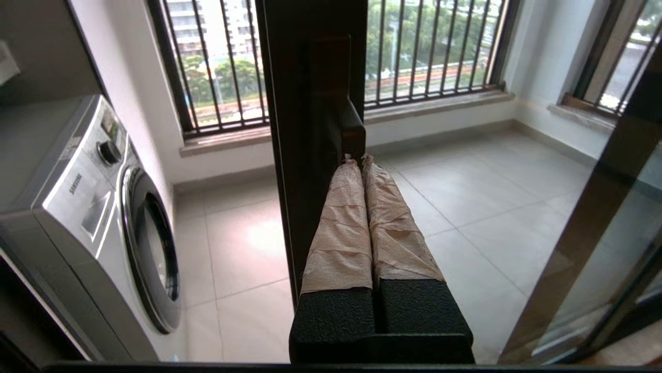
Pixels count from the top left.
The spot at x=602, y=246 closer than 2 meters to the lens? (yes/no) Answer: yes
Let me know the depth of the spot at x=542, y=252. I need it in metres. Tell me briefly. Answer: Around 1.63 meters.
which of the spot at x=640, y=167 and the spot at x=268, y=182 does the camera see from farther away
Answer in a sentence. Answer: That would be the spot at x=268, y=182.
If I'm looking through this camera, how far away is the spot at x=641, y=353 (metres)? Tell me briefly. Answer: Around 1.20 meters.
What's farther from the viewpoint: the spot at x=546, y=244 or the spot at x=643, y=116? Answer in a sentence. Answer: I think the spot at x=546, y=244.
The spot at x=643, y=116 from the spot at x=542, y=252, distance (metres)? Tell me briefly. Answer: Looks like 1.22 meters.
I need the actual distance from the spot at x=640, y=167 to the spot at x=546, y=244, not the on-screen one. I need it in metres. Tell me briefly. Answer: Looks like 1.21 meters.
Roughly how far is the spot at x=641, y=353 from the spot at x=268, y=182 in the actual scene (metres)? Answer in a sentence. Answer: I'd say 1.75 meters.
